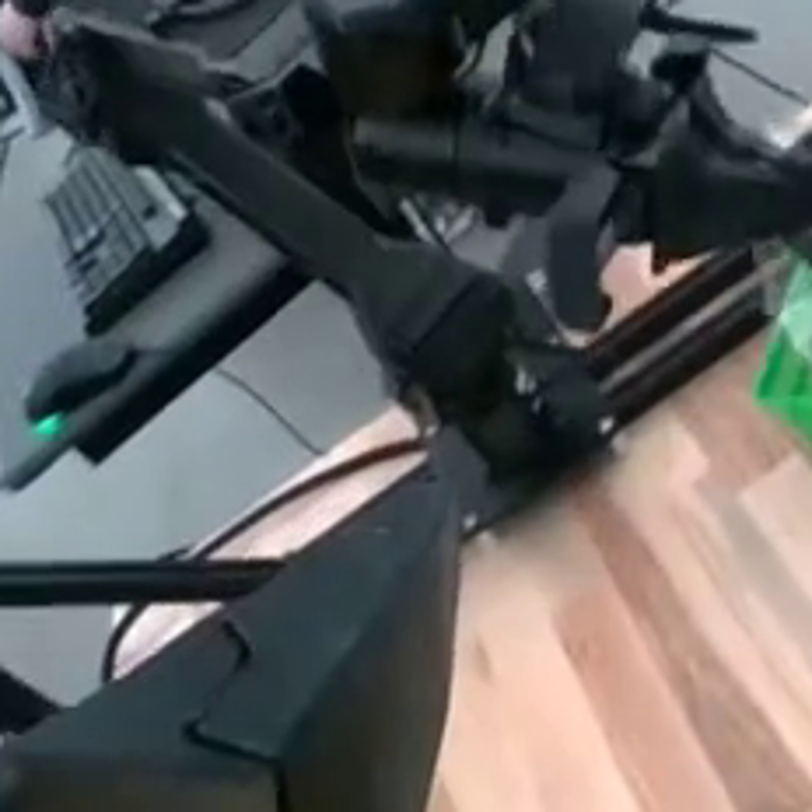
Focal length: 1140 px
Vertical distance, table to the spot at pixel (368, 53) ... 35 cm.
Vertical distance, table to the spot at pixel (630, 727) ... 0 cm.
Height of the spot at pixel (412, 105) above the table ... 32 cm.
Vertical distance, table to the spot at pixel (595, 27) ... 31 cm.
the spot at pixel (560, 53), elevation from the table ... 30 cm.
